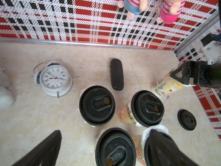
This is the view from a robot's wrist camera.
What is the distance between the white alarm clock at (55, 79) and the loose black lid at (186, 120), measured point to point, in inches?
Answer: I'd say 23.8 inches.
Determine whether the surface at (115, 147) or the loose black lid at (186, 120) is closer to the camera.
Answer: It looks like the surface at (115, 147) is nearer.
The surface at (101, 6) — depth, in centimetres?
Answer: Depth: 40.9 centimetres.
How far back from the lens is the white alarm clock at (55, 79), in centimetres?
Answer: Close to 34.8 centimetres.
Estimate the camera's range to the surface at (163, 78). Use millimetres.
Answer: It's roughly 422 millimetres from the lens.
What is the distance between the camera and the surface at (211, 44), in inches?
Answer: Its depth is about 11.4 inches.
